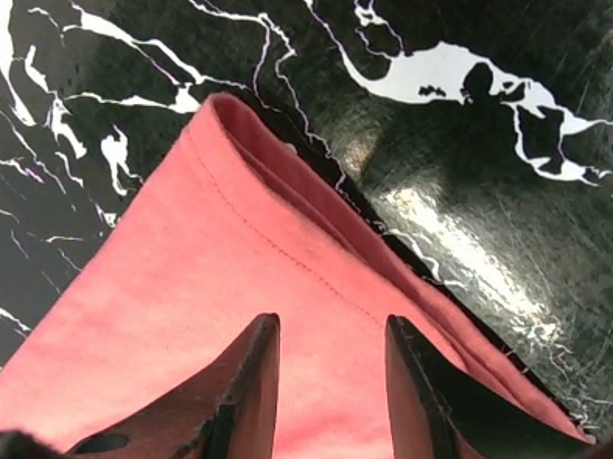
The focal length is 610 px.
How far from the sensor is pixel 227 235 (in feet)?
0.619

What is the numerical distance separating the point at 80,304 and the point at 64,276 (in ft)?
0.045

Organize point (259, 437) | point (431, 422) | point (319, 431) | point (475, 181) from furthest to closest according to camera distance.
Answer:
point (319, 431) > point (475, 181) > point (259, 437) > point (431, 422)

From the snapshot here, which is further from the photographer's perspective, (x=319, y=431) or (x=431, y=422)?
(x=319, y=431)

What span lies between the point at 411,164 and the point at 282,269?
53mm

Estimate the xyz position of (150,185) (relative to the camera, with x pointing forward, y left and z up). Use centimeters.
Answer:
(19.1, 4.8, 1.3)

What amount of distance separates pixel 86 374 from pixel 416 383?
18.7 cm

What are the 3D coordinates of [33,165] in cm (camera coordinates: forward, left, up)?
(21.3, 9.3, 2.2)

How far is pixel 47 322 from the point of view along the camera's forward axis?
9.56 inches

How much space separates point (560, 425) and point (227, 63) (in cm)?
14.8

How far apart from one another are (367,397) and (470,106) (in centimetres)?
10.6

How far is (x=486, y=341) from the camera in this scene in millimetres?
181

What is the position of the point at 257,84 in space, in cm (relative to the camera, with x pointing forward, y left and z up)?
(17.0, 1.3, 4.0)

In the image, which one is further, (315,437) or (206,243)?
(315,437)

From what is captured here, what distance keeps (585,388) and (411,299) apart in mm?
61

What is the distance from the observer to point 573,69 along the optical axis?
0.458 ft

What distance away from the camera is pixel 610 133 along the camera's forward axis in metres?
0.143

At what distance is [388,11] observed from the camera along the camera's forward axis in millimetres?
149

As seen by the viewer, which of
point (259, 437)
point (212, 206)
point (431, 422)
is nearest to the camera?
point (431, 422)

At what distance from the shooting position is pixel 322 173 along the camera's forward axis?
173 millimetres

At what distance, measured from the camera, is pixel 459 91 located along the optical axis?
15.1 centimetres

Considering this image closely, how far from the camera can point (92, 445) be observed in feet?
0.243
